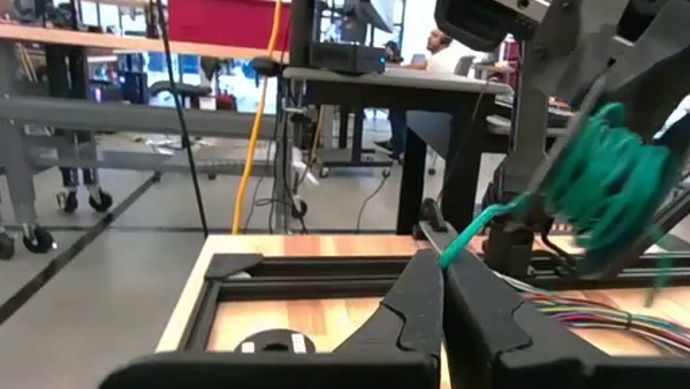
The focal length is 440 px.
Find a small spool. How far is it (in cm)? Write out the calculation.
Position in the image: (285, 341)
Edges: (242, 341), (311, 341)
Span in pixels = 311 − 242 = 69 px
Physical span ≈ 5.8 cm
Depth = focal length × physical span / span in pixels = 440 × 5.8 / 69 = 37.0 cm
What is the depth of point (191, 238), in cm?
229.1
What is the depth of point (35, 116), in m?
1.804
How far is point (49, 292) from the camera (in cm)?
171.8
